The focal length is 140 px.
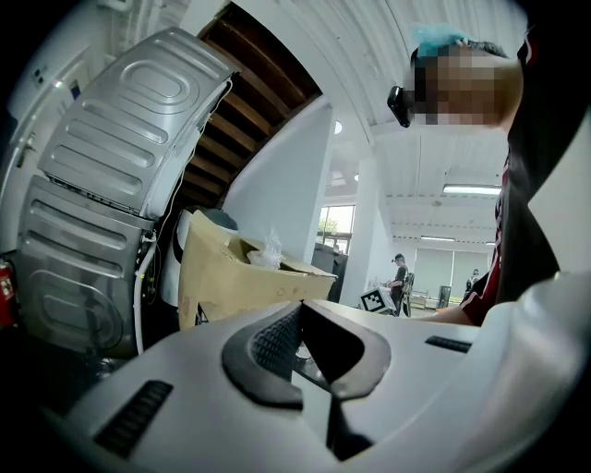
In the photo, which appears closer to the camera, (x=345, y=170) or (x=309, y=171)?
(x=309, y=171)

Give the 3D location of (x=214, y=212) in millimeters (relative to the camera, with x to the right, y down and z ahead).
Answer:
(-704, -185, 1087)

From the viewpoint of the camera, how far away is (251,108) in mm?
1151

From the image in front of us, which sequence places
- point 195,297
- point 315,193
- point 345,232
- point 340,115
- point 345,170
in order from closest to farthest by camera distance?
point 195,297 < point 315,193 < point 340,115 < point 345,170 < point 345,232

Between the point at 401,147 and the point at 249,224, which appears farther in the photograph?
the point at 401,147

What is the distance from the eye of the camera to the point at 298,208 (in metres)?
1.035

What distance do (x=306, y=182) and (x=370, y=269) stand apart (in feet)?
3.958

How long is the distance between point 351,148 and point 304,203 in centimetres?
153.9

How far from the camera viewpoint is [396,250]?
4618 mm

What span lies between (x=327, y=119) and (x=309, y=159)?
517mm

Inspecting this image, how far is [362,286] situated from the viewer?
139.2 centimetres

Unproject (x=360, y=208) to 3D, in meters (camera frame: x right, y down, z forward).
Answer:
(0.796, -0.328, 1.642)

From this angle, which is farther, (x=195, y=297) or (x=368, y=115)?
(x=368, y=115)

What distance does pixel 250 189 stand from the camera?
5.352 feet

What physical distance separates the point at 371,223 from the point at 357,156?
3.270ft

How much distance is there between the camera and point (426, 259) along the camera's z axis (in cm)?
417.8

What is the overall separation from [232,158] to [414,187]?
10.796 ft

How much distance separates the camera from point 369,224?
4.985 ft

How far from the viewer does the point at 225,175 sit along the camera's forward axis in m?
1.706

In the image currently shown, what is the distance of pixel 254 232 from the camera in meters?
1.312

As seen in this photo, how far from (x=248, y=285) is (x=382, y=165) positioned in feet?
8.881

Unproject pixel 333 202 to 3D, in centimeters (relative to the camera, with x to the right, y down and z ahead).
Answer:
(84.2, -72.6, 308.9)

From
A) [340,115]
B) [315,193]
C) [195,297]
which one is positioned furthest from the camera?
[340,115]
